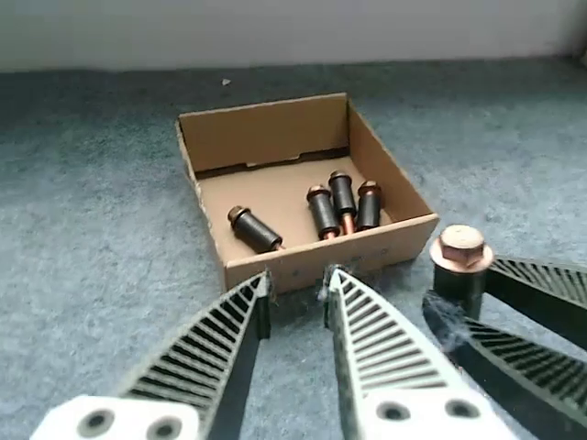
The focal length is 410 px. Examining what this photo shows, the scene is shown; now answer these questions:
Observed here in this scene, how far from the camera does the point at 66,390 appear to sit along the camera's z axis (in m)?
0.239

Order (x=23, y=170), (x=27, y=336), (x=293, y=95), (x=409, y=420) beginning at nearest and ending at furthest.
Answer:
(x=409, y=420)
(x=27, y=336)
(x=23, y=170)
(x=293, y=95)

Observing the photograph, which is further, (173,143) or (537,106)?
(537,106)

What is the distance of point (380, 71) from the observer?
512 millimetres

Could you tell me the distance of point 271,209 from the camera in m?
0.342

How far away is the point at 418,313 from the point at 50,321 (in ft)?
0.803

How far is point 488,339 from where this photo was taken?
0.140 m

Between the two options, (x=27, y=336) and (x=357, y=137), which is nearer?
(x=27, y=336)

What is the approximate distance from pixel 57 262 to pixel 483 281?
27.8 cm

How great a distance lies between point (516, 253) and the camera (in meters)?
0.335

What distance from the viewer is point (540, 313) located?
0.502 feet

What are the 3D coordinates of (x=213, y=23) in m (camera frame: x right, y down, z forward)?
(-0.087, -0.213, 0.451)

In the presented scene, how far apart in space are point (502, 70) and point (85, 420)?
0.604 metres

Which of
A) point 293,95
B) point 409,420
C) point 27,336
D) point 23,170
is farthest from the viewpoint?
point 293,95

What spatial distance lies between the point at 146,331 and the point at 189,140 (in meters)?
0.156

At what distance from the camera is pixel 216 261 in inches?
11.26

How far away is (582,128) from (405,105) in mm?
202

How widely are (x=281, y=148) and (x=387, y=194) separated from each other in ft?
0.339

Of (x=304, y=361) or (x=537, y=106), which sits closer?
(x=304, y=361)

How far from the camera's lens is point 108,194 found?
341 millimetres

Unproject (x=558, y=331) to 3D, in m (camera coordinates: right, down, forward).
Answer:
(0.096, 0.040, 0.150)

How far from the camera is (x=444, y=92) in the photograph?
1.610 feet

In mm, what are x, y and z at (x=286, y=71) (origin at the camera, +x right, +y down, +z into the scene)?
(-8, -177, 494)
